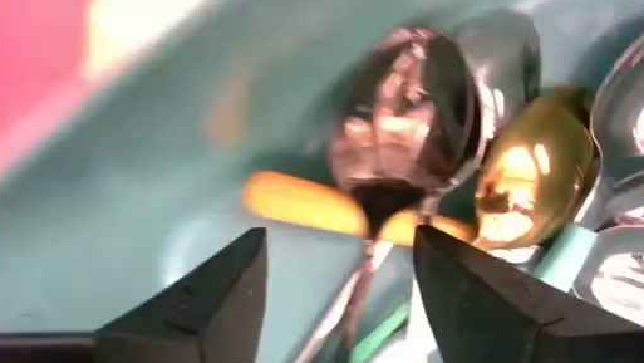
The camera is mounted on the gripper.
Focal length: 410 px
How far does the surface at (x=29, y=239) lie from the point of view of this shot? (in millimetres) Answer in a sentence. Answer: The distance between the camera and the surface at (x=29, y=239) comes out to 204 millimeters.
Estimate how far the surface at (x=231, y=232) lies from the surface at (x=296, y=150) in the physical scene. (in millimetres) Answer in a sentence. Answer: A string stretched from the surface at (x=296, y=150) to the surface at (x=231, y=232) would measure 49 millimeters.
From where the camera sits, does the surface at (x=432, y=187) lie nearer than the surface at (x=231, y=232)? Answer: yes
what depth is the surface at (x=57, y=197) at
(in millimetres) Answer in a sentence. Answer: The photo places the surface at (x=57, y=197) at a depth of 197 millimeters.
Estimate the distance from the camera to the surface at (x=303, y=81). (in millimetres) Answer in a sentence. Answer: The scene depth at the surface at (x=303, y=81) is 169 millimeters.
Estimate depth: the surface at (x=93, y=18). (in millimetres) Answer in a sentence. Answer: From the look of it, the surface at (x=93, y=18) is 178 millimeters from the camera.
